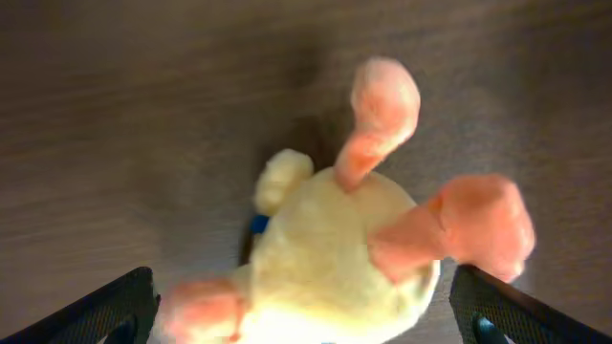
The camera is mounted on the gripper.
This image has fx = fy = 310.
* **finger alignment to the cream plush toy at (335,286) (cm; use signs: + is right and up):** [1.0, -0.7]
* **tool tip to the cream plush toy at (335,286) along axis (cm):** 0.5
